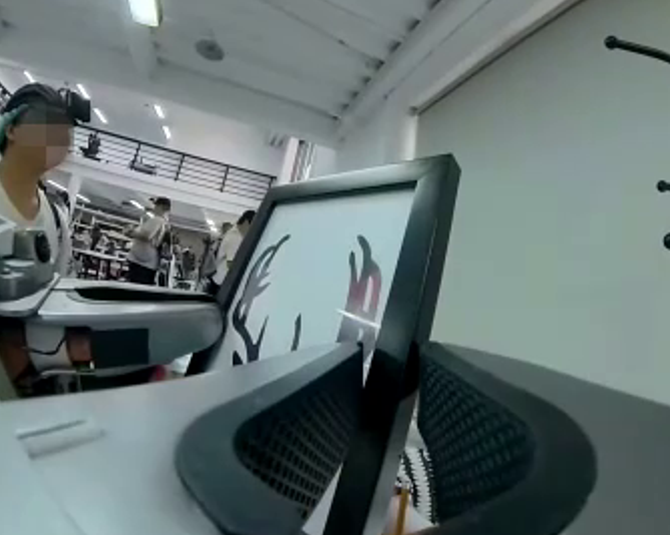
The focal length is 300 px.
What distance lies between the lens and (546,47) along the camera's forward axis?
0.895 meters

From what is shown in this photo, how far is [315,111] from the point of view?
272.7 cm

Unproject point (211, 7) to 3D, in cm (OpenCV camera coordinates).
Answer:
(-93.3, -168.2, 156.2)

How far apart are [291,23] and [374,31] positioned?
0.574 m

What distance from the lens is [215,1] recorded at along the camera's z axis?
1509 millimetres

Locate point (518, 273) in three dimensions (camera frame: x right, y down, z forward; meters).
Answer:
(0.706, 0.048, 1.055)

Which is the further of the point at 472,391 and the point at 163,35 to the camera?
the point at 163,35

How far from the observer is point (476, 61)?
1.284 m

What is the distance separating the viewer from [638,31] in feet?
1.648

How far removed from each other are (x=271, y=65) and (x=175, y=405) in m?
2.703

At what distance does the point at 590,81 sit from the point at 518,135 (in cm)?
38.9

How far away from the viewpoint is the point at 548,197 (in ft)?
3.052

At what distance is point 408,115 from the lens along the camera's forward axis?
1932mm

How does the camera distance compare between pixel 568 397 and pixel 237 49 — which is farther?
pixel 237 49

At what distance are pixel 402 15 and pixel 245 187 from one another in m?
3.783

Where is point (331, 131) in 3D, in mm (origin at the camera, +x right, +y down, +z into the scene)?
(-63, -1338, 2816)

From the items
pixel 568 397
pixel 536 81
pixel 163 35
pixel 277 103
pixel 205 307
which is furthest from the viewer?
pixel 277 103

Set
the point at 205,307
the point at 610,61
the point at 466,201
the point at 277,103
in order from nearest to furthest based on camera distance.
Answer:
the point at 205,307, the point at 610,61, the point at 466,201, the point at 277,103

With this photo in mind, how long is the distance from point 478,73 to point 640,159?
3.583 ft

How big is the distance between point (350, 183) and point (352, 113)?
2.627m

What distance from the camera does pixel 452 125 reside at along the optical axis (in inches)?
60.86

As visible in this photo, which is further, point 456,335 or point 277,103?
point 277,103

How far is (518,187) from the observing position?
42.18 inches
